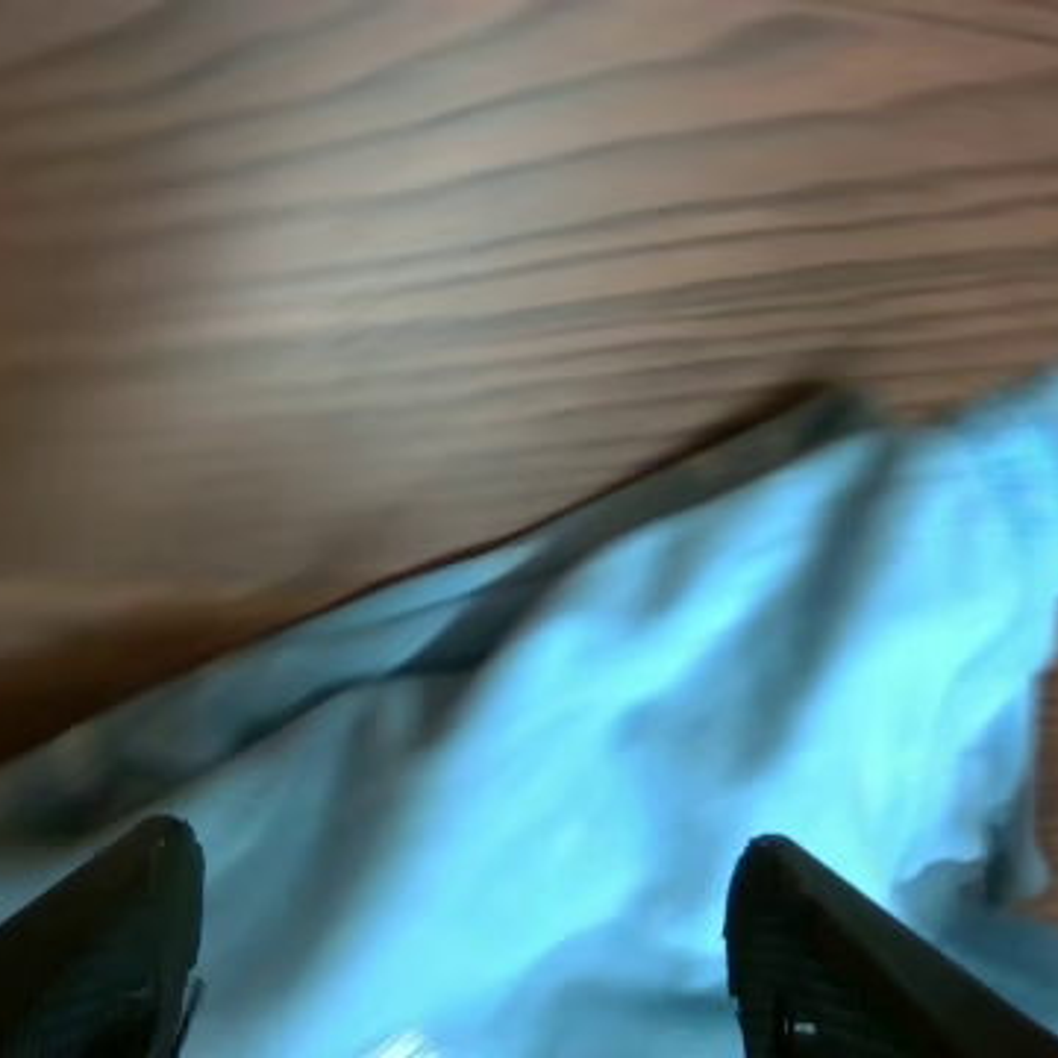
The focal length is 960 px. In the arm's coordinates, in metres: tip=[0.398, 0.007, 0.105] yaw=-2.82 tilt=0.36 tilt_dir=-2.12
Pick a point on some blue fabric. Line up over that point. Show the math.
Blue fabric: pixel (474, 774)
Where the gripper would land: (319, 573)
Offset right in the picture ≈ 0.024 m
Offset up in the picture ≈ -0.031 m
Picture right, in the arm's axes = (cos(yaw), sin(yaw)) = (cos(-2.82), sin(-2.82)) = (-0.949, -0.316)
Picture up, in the arm's axes = (-sin(yaw), cos(yaw)) = (0.316, -0.949)
Move = offset right × picture right + offset up × picture up = 0.024 × (-0.949, -0.316) + (-0.031) × (0.316, -0.949) = (-0.033, 0.022) m
New position = tip + move = (0.398, 0.007) + (-0.033, 0.022) = (0.365, 0.029) m
Length of the move = √((-0.033)² + 0.022²) = 0.040 m
Lined up to begin with (within 0.02 m)? 0.040 ≥ 0.02, so no
